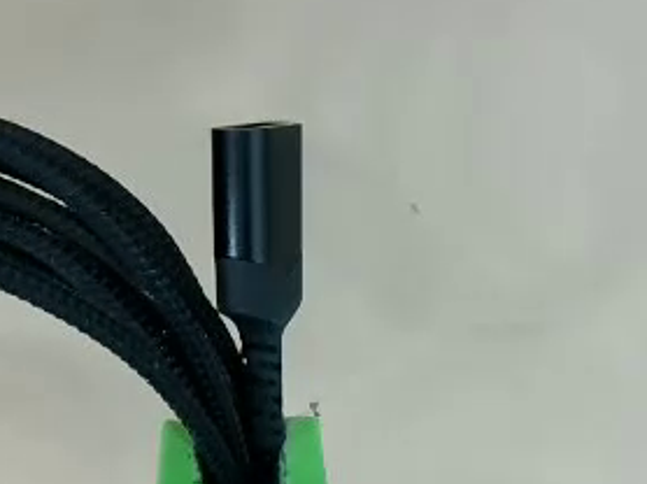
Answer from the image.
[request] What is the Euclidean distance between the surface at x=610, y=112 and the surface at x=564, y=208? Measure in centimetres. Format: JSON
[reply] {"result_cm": 3.5}
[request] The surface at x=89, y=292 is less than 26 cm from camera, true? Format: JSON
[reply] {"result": true}
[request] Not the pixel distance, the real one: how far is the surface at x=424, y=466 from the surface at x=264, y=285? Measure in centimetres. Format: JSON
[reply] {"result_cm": 20.0}
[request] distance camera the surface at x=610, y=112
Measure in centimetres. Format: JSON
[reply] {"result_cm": 26.1}
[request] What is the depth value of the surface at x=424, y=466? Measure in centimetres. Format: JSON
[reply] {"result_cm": 31.2}
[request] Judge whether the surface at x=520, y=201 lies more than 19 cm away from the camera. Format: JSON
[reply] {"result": true}
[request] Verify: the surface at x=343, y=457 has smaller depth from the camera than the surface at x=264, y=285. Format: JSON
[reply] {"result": false}
